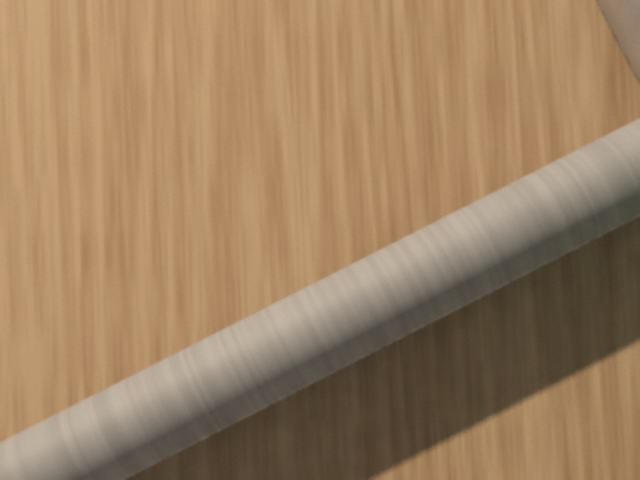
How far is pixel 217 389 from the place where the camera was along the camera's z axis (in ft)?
1.032

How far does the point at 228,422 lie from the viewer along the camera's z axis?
1.052 ft

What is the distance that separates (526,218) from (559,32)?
0.215 ft

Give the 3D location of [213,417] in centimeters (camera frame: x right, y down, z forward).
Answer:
(-2.9, 4.8, 31.7)

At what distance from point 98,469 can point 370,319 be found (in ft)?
0.276

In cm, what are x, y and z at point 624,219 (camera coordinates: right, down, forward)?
(8.5, -0.6, 32.6)

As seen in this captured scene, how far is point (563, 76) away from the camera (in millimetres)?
348

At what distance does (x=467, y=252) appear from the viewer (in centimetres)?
31.8

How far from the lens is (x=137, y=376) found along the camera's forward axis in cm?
32.2

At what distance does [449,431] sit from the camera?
1.114 feet

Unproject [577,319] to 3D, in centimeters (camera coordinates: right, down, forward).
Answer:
(7.6, 2.3, 34.2)

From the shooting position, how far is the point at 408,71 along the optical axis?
347 millimetres

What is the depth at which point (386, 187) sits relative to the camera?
34.5cm

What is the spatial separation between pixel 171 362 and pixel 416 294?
0.070 metres

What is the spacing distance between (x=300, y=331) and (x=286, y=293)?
0.028m

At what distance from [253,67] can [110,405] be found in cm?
10.8

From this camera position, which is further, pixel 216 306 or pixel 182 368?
pixel 216 306

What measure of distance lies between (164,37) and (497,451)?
0.157 metres

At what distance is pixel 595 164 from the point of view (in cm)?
32.2

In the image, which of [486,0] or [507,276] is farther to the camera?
[486,0]

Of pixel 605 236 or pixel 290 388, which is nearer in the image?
pixel 290 388
